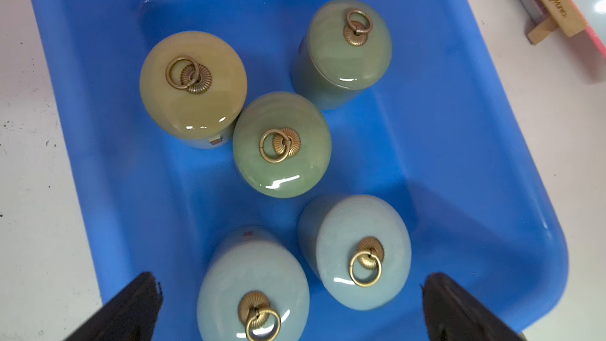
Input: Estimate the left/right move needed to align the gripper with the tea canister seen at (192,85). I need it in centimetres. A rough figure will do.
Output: 7 left
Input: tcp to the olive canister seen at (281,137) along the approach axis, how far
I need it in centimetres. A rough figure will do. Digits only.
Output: 13
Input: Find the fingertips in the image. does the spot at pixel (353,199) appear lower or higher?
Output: higher
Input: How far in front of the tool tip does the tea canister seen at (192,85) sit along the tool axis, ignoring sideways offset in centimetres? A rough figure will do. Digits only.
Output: 13
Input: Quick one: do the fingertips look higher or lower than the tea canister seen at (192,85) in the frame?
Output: lower
